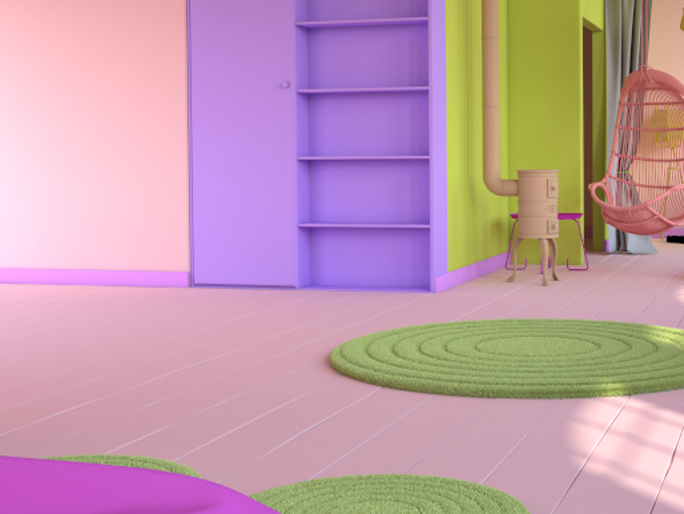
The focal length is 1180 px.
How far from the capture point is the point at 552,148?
388 inches

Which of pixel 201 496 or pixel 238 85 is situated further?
pixel 238 85

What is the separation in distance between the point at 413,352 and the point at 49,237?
14.9 ft

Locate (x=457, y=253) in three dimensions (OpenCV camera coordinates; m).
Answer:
(0.84, -0.02, 8.55)

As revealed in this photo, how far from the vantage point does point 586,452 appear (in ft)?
12.2

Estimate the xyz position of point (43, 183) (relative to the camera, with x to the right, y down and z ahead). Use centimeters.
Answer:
(-222, -56, 910)

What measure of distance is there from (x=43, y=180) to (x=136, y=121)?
897mm

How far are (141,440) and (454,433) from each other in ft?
3.44

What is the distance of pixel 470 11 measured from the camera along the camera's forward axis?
8.79m

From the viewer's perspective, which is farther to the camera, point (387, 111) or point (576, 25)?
point (576, 25)

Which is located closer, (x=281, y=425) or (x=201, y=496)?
(x=201, y=496)

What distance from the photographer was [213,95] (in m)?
8.50

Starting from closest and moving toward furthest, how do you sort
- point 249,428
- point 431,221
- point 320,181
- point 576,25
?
point 249,428
point 431,221
point 320,181
point 576,25

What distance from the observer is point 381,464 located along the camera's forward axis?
3673 mm

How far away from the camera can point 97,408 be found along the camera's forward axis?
4.63 metres

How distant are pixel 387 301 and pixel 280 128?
1.56 metres

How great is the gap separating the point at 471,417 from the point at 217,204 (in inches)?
181

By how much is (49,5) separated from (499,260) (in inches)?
158

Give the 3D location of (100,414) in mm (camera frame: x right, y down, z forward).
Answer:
(-879, 574, 4504)

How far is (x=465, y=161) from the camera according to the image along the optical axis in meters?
8.71

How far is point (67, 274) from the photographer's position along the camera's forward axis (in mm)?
9057

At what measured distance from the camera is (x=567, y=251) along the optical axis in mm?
9880

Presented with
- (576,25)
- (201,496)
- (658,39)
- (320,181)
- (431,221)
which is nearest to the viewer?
(201,496)
